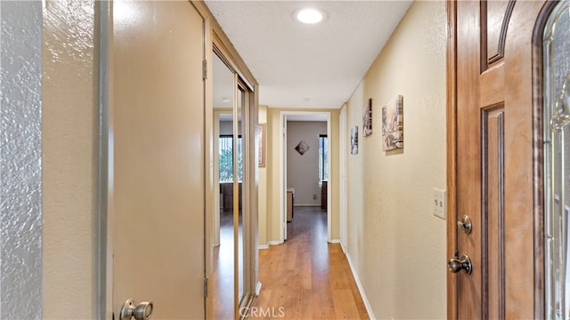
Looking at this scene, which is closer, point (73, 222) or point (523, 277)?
point (73, 222)

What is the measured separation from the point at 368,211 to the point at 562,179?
1.91 meters

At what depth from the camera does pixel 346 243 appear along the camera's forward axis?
3711 millimetres

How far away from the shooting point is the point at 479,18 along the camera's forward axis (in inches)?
34.1

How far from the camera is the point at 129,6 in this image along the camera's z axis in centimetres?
79

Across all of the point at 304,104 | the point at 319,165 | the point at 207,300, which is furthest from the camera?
the point at 319,165

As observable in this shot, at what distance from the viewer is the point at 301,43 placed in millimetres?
1867

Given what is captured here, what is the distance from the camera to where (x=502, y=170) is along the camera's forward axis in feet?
2.57

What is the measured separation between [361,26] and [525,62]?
43.1 inches

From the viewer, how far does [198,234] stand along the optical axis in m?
1.29

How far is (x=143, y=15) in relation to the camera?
86 centimetres

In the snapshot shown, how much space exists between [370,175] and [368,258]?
78 cm

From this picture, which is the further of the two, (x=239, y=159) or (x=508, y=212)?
(x=239, y=159)

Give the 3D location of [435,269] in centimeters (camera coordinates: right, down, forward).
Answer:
(67, 49, 118)

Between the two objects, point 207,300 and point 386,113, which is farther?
point 386,113

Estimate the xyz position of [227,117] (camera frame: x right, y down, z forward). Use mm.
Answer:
(-440, -324, 2021)

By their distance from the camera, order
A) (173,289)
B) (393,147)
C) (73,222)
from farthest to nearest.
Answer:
(393,147) → (173,289) → (73,222)

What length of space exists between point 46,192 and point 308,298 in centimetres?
254

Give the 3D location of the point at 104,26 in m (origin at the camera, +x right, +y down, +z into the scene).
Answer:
(-0.44, -0.32, 0.64)

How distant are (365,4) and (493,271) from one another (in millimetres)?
1312

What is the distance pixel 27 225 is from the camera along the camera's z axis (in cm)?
45

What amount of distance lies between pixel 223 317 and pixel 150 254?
1.24 metres

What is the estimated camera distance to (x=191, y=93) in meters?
1.23
